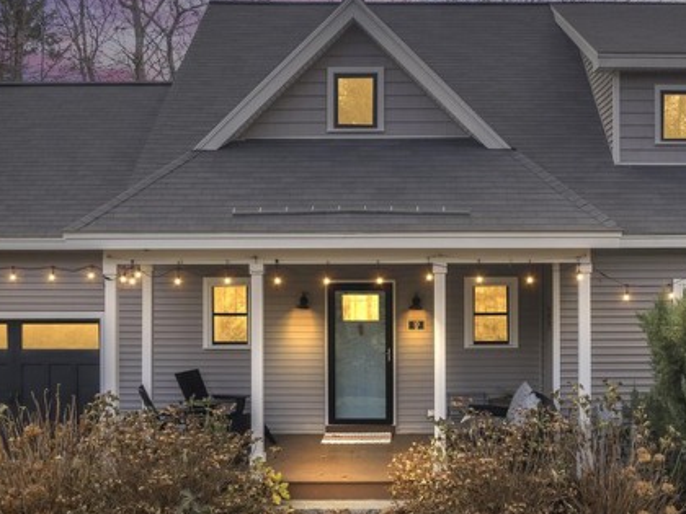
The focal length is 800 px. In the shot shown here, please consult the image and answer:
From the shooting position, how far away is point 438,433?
8692 millimetres

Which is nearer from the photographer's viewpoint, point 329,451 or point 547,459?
point 547,459

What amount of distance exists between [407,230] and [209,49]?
650 centimetres

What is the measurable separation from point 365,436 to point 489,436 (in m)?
3.75

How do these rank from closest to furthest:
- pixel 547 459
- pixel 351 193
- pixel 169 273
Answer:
pixel 547 459, pixel 351 193, pixel 169 273

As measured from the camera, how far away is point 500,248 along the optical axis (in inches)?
363

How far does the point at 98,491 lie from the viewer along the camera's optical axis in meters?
7.96

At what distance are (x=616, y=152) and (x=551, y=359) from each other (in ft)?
10.4

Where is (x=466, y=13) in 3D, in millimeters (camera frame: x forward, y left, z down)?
(14467, -2276, -4474)

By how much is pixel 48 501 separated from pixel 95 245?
9.58 feet

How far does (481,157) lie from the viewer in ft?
35.1

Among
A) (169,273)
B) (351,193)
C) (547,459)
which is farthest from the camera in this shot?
(169,273)

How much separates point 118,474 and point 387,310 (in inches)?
203

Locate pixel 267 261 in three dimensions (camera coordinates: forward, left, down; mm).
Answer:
(9761, 889, 55)

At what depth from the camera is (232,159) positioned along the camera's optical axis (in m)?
11.0

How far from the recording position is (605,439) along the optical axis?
25.8ft

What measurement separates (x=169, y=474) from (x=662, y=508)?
15.6 feet

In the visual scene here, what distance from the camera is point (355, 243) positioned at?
9.28m

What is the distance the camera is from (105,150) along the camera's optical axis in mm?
13208

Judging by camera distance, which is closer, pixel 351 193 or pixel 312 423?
pixel 351 193

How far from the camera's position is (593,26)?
41.2 feet

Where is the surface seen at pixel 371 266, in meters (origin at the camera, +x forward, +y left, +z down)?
(11.99, -0.45, 0.14)

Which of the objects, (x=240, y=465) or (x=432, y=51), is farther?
(x=432, y=51)
